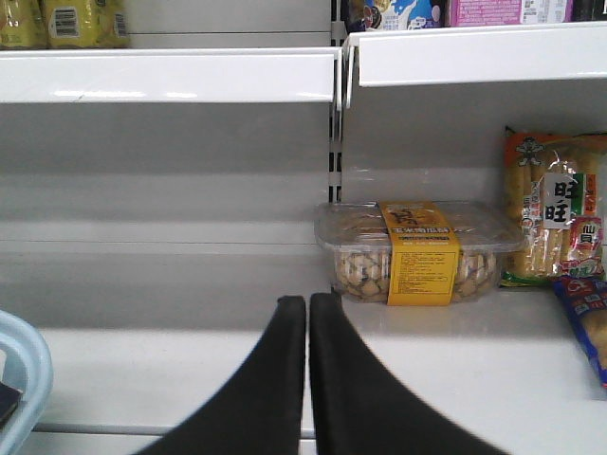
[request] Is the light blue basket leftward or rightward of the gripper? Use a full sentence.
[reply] In the photo, the light blue basket is found to the left of the gripper.
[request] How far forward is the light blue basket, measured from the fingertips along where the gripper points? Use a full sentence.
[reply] The forward offset of the light blue basket from the gripper's fingertips along the approach axis is 0.178 m.
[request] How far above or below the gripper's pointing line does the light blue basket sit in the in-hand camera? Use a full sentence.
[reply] The up/down offset of the light blue basket from the tool axis, in the tool frame, is 0.157 m down.
